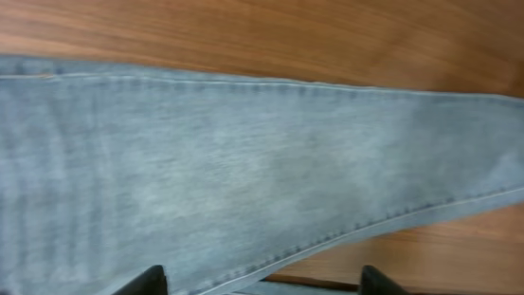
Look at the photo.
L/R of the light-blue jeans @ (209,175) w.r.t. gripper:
left
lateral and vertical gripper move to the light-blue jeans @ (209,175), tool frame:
left by 6 cm / down by 7 cm
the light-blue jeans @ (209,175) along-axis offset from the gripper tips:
20 cm
